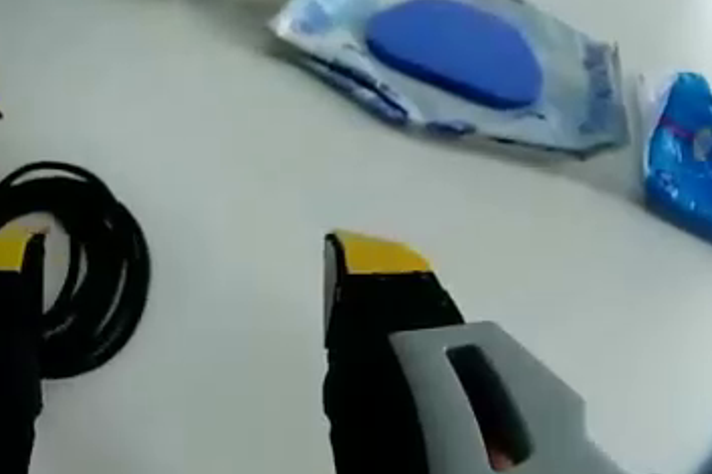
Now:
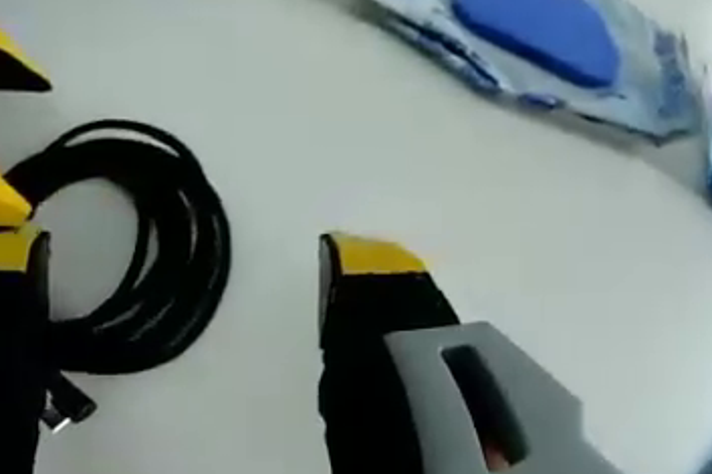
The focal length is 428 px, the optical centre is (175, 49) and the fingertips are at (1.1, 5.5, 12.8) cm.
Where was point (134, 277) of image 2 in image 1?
[69, 291]
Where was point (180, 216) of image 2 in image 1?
[105, 240]
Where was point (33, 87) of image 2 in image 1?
out of view
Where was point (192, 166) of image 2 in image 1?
[115, 197]
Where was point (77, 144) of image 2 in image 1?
[21, 182]
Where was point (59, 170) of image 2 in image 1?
[8, 208]
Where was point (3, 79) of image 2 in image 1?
out of view
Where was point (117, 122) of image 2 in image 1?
[52, 163]
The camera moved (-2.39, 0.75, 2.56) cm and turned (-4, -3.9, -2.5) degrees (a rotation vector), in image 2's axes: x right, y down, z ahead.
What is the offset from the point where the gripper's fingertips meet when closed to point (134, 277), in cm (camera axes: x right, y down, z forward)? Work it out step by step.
Same point in image 1: (69, 291)
Lens distortion: too large to triangulate
Depth ~ 13.6 cm
Right of the camera ~ -1.5 cm
Down from the camera ~ 8.1 cm
From the fingertips = (right, down, depth) - fingertips = (-1.5, 8.1, 13.6) - (1.1, 5.5, 12.8) = (-2.6, 2.6, 0.8) cm
Between the fingers? no
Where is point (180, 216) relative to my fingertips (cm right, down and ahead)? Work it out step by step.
Same point in image 1: (105, 240)
Lens distortion: too large to triangulate
Depth ~ 15.1 cm
Right of the camera ~ 0.2 cm
Down from the camera ~ 6.3 cm
From the fingertips = (right, down, depth) - fingertips = (0.2, 6.3, 15.1) - (1.1, 5.5, 12.8) = (-0.9, 0.8, 2.3) cm
Between the fingers? no
